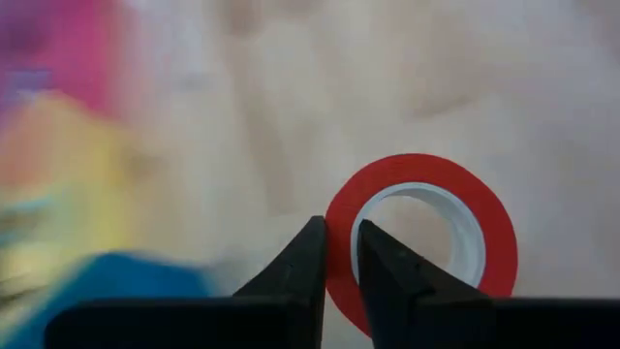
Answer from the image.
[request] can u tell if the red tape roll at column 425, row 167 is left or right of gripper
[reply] right
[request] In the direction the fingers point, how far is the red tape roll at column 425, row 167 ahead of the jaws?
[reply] approximately 6 mm
